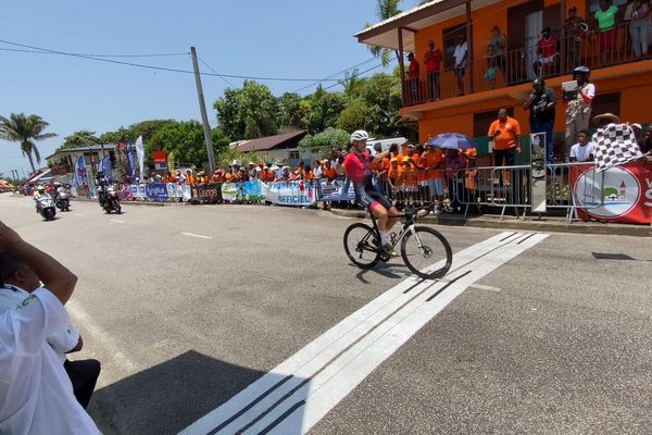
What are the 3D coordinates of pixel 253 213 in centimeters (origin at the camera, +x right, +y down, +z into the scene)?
(-249, -13, 1555)

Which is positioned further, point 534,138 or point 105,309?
point 534,138

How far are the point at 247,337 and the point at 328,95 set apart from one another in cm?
4863

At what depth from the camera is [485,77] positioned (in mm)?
15297

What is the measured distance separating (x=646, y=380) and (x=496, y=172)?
7114 mm

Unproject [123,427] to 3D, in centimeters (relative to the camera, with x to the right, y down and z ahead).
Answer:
(-148, 154, 329)

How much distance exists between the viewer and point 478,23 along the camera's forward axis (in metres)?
16.2

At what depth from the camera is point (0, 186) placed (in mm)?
70125

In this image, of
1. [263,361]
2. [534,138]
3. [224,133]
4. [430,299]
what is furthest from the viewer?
[224,133]

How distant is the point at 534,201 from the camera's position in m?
9.25

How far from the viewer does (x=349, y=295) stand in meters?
5.58

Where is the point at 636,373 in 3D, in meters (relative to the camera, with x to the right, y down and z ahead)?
(2.28, 1.15, 3.32)

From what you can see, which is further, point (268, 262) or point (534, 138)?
point (534, 138)

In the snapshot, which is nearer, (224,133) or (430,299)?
(430,299)

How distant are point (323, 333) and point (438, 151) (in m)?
7.69

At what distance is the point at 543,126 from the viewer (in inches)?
397

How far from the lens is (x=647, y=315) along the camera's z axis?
4.27 metres

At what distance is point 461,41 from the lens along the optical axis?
1617cm

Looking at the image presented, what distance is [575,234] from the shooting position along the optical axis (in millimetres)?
8250

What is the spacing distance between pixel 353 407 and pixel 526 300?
2610 mm

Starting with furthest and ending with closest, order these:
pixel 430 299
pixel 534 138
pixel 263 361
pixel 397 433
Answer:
pixel 534 138 → pixel 430 299 → pixel 263 361 → pixel 397 433

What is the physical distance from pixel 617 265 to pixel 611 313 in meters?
1.98

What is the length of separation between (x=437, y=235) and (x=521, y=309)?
1563 millimetres
